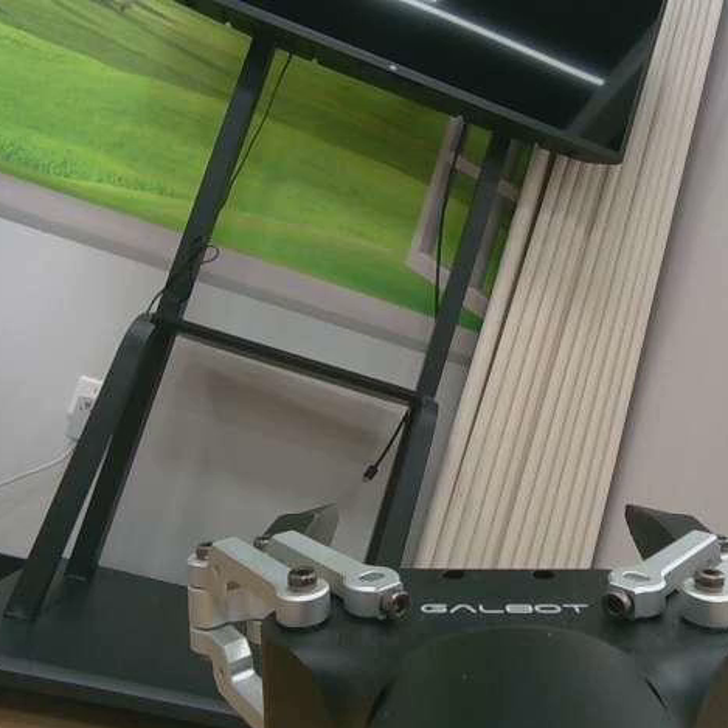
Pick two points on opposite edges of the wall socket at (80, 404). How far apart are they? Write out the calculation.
Actual size: about 12.3 cm
Edge pixels: (68, 436), (92, 377)
Apparent size = sqrt((92 - 68)^2 + (436 - 377)^2) = 64 px
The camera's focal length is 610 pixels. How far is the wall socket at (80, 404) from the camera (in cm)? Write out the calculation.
Depth = focal length * actual size / apparent size = 610 * 12.3 / 64 = 117.2 cm
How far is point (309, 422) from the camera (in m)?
1.30
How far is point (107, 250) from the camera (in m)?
1.23
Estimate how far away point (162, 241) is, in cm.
125.1
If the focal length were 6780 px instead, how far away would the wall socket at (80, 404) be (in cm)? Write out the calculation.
Depth = focal length * actual size / apparent size = 6780 * 12.3 / 64 = 1303.0 cm
